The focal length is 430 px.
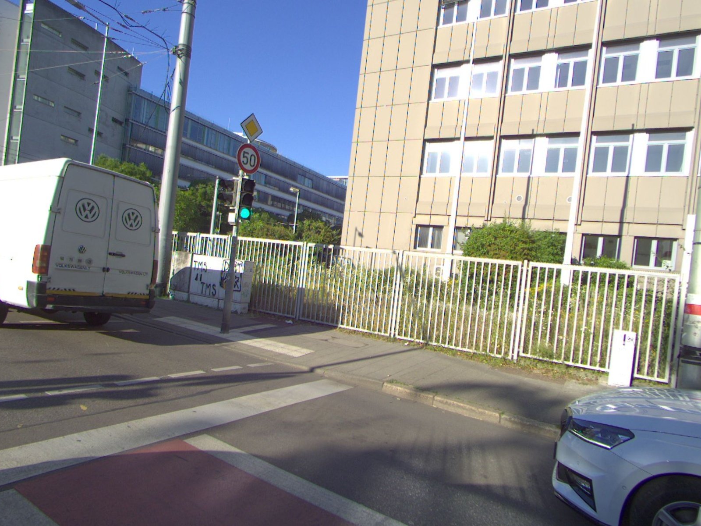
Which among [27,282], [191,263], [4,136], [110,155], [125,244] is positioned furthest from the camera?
[110,155]

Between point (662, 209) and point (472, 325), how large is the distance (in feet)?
58.3

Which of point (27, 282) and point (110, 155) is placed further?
point (110, 155)

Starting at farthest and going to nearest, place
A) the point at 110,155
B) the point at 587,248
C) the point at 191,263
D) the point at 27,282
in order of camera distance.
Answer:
the point at 110,155
the point at 587,248
the point at 191,263
the point at 27,282

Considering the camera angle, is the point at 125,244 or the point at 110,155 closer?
the point at 125,244

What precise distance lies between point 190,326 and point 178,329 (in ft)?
1.23

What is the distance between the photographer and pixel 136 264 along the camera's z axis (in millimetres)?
6975

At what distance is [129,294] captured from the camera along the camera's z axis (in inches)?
269

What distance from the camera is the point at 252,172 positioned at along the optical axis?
29.1 ft

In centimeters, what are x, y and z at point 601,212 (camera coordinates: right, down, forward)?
(1314, -253, 2273)

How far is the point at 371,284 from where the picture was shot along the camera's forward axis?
42.1ft

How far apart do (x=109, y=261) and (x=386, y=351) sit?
502 cm

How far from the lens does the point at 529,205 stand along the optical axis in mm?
24530

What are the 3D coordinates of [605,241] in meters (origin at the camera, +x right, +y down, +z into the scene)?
(15.72, -1.24, 26.77)

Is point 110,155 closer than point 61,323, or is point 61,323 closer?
point 61,323

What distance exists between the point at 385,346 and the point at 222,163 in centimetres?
6810

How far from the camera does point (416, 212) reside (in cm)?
2768

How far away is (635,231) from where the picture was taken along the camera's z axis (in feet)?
72.1

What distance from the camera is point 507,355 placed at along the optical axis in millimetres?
8537

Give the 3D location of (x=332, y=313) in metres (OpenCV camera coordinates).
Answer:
(-0.46, 1.21, 10.71)

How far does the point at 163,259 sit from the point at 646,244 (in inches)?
1092

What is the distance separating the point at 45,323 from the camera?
7.50m

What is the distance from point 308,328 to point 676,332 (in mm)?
7228
